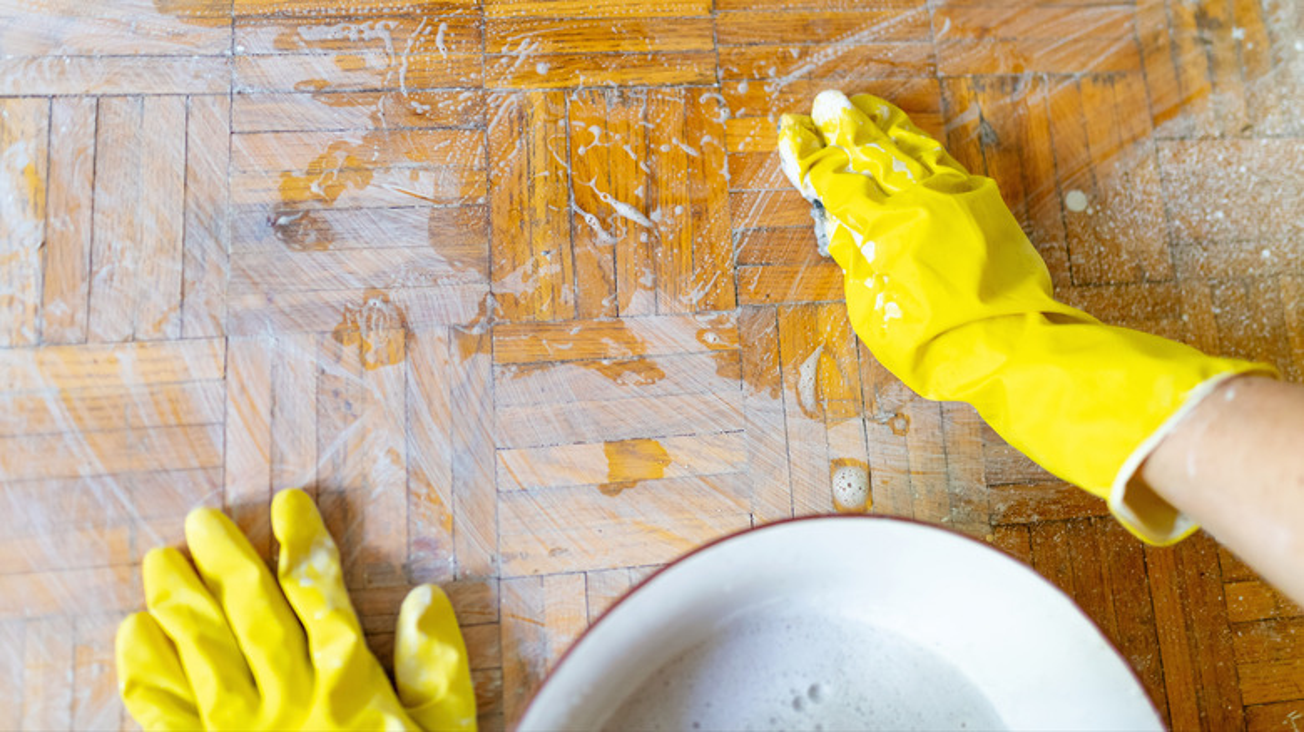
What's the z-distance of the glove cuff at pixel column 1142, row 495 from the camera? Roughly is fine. 0.38 meters
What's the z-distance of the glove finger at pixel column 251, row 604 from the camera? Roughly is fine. 0.43 meters
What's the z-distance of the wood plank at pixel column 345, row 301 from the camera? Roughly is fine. 0.48 meters
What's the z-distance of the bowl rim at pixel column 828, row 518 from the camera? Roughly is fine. 0.38 meters
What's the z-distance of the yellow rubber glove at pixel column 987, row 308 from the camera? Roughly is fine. 0.42 meters
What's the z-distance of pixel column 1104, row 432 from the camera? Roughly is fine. 0.37 meters
